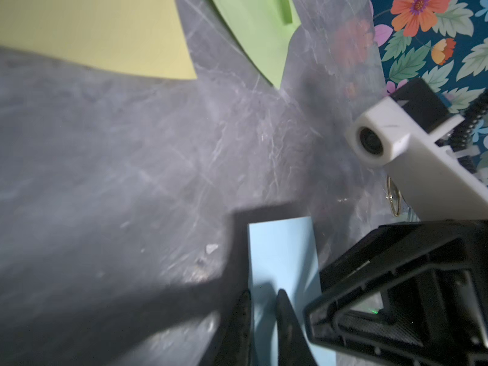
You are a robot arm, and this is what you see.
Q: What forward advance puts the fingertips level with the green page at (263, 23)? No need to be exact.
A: 3 inches
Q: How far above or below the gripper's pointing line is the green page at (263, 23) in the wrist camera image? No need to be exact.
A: up 4 inches
